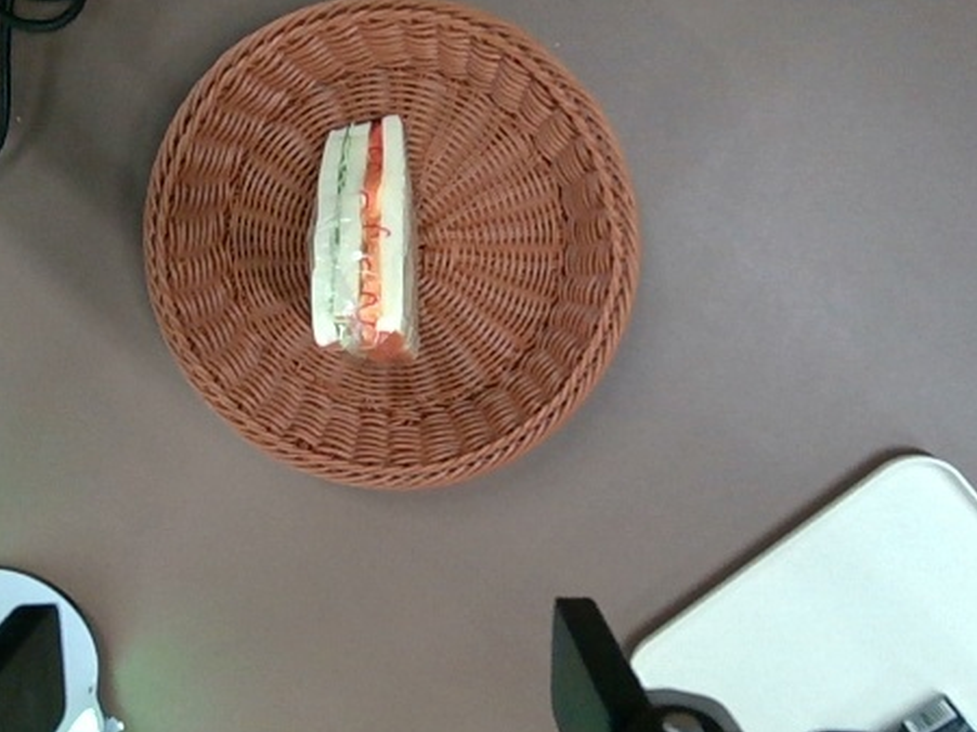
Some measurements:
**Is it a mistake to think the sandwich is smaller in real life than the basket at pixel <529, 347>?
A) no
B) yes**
A

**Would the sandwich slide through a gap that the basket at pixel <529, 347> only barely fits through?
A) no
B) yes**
B

